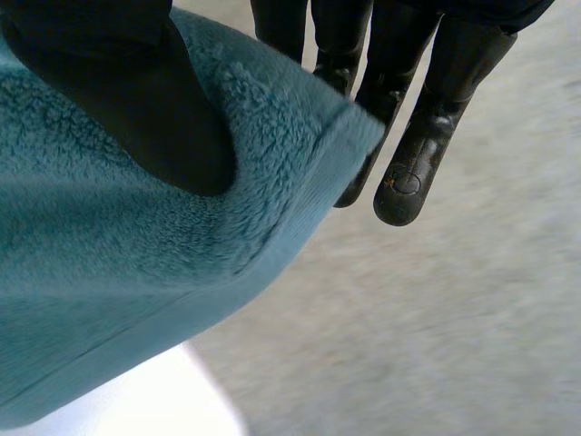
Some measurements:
What depth would a depth sensor at the camera report for the point at <341, 398>? Measure in mm. Depth: 658 millimetres.
Give me the range from the camera to the point at <444, 359>. Measure in mm. Close to 653 millimetres.
What's the spatial distance between the point at <540, 305> and the point at <496, 103>? Measure in mm. My estimate is 376 millimetres.
I'm checking: the point at <540, 305> further than 300 millimetres from the camera? yes
How far into the scene is the point at <385, 395>, counting from the camera? Measure in mm. Roughly 657 millimetres from the viewpoint.
Where along the depth axis is the point at <227, 349>, counting from the camera? Measure in mm. Approximately 655 millimetres.
Tell me how far into the scene the point at <471, 269> sits, measured from the camera. Measure in mm. The point at <471, 269> sits about 645 millimetres away.
I'd like the distance from the camera to the point at <496, 103>. Measure in mm. I'd estimate 631 millimetres.
